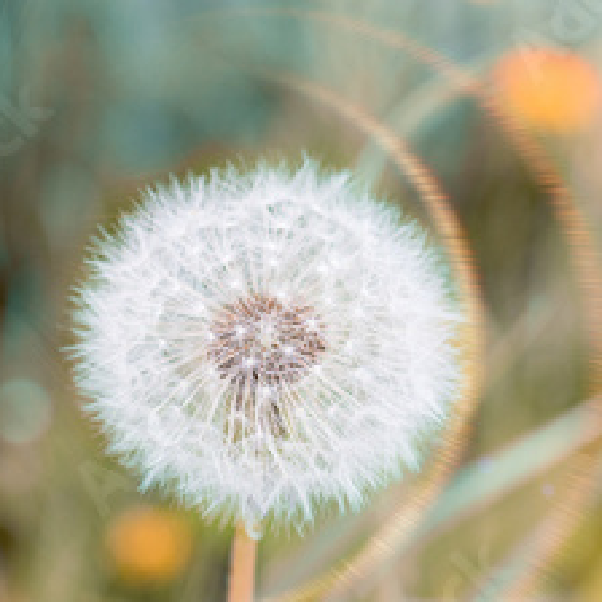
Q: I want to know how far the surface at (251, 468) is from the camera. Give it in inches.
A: 9.9 inches, roughly.
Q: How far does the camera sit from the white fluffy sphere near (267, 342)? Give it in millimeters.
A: Approximately 264 millimeters.
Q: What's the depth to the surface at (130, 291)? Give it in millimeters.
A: Roughly 272 millimeters from the viewpoint.
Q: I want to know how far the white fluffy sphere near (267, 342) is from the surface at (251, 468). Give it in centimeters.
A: 2.0 centimeters or so.
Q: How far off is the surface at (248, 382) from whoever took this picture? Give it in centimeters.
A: The camera is 26.1 centimeters from the surface at (248, 382).
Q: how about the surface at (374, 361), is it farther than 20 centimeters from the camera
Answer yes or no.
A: yes
